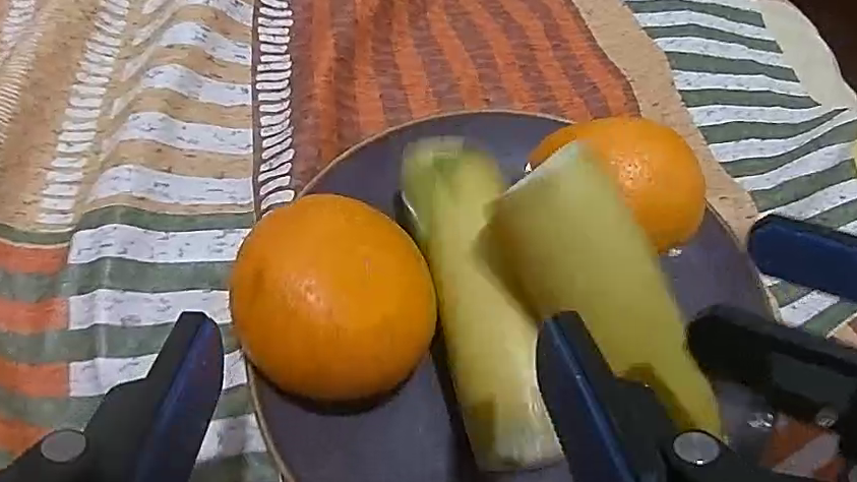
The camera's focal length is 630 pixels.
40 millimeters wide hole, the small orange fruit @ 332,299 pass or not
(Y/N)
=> N
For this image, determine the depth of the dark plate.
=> approximately 175 millimeters
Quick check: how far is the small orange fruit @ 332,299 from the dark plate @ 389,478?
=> approximately 63 millimeters
